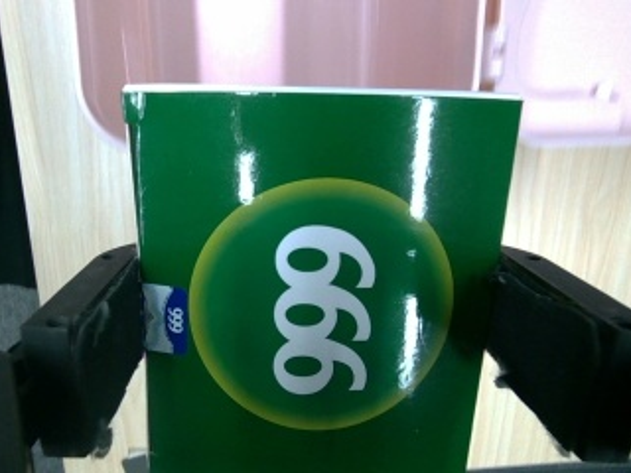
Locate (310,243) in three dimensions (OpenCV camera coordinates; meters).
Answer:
(-0.001, 0.001, 0.078)

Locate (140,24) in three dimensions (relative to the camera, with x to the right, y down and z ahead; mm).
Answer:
(-112, -136, 263)

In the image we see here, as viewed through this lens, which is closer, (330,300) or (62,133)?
(330,300)

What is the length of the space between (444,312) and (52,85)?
28.7 cm

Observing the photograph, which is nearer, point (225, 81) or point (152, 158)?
point (152, 158)

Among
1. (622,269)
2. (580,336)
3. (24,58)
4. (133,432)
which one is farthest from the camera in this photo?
(622,269)

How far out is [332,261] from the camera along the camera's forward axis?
0.079 m

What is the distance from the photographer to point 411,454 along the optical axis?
0.091 metres

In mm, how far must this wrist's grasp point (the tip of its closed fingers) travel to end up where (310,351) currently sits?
34

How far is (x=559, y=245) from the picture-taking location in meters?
0.356

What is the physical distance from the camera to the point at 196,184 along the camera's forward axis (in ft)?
0.247

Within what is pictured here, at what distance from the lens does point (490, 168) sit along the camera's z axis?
80 millimetres

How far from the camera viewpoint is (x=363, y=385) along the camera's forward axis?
86 mm

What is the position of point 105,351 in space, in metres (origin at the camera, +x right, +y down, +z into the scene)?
(-0.035, 0.019, 0.068)

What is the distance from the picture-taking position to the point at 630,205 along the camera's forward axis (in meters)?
0.358

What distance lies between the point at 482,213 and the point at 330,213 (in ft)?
0.092

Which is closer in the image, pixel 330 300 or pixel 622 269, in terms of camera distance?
pixel 330 300

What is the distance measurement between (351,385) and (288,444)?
0.061 ft

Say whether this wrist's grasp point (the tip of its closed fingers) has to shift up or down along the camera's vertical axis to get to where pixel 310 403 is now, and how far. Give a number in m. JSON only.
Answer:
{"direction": "down", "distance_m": 0.027}

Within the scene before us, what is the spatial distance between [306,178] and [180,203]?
23 millimetres

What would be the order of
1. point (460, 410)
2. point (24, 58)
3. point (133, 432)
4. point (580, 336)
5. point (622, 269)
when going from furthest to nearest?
point (622, 269) → point (133, 432) → point (24, 58) → point (460, 410) → point (580, 336)

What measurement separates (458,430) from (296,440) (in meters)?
0.034

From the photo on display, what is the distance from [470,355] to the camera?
8.8 cm

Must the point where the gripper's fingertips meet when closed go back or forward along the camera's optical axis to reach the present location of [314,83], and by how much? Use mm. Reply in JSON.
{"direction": "forward", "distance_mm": 175}

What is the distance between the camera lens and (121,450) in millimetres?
330

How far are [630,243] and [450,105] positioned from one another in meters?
0.370

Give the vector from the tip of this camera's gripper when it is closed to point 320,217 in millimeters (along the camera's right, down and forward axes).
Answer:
(3, -10, -35)
